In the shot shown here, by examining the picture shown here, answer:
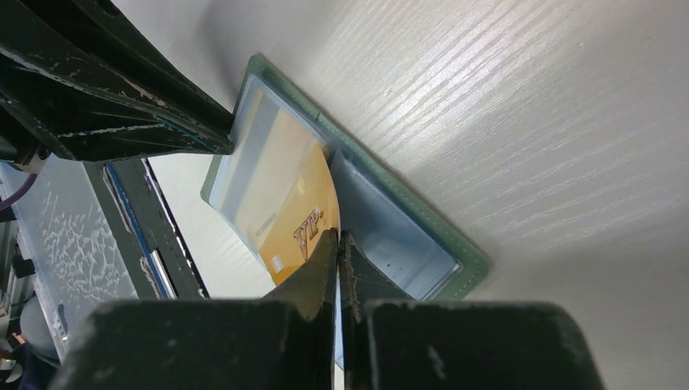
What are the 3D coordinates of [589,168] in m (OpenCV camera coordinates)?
(0.078, -0.009, 0.110)

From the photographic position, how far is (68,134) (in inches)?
6.57

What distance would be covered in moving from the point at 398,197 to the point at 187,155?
0.564 feet

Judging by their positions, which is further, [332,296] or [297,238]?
[297,238]

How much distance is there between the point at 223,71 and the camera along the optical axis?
0.685 feet

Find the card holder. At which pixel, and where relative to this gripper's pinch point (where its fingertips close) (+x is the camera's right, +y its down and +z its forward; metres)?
[390, 227], offset (0.022, -0.003, 0.002)

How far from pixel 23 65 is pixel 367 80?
139 millimetres

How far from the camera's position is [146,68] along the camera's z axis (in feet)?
0.545

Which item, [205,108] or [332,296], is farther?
[205,108]

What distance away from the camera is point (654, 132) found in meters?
0.099

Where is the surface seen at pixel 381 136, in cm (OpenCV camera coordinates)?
(1.7, -2.6, 15.3)

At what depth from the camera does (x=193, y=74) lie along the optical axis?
22.8 centimetres

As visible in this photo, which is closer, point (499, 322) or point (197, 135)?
point (499, 322)

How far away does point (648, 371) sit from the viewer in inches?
4.34

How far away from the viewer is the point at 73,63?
0.455ft

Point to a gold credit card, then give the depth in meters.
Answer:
(296, 219), 0.178 meters

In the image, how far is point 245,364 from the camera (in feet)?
0.098

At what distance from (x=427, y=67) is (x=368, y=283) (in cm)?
9.0
